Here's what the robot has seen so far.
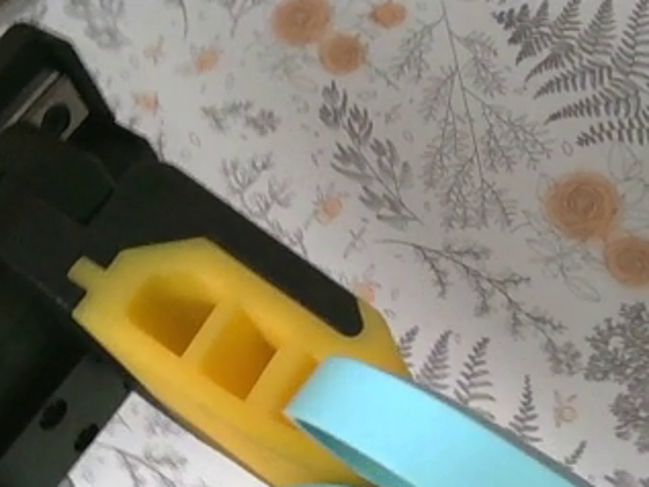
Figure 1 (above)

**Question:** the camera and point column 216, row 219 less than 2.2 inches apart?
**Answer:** nope

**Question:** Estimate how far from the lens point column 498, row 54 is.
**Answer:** about 19.5 inches

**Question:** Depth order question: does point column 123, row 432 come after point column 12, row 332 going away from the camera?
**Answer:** yep

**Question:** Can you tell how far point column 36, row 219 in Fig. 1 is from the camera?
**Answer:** about 4.8 inches

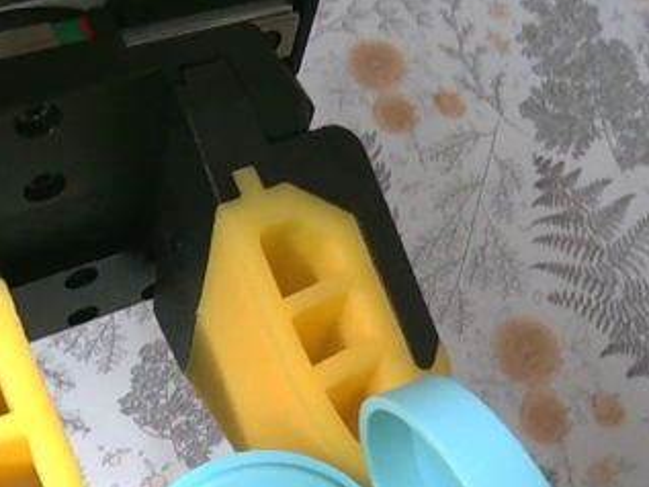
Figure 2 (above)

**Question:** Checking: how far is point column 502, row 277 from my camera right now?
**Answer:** about 19.3 inches

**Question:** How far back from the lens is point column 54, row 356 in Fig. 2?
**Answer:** about 16.9 inches

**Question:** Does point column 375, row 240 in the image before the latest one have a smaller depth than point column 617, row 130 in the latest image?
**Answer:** yep

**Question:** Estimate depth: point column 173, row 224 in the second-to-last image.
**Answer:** about 4.8 inches

